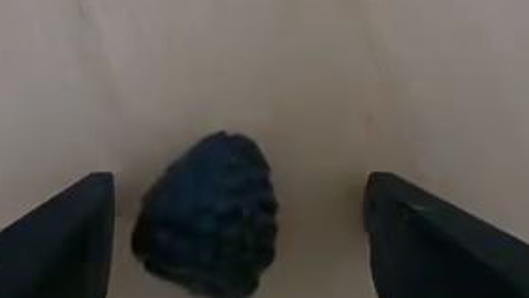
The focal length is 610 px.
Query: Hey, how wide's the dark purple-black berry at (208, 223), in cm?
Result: 2.4
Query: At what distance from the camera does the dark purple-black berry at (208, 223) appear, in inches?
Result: 4.0
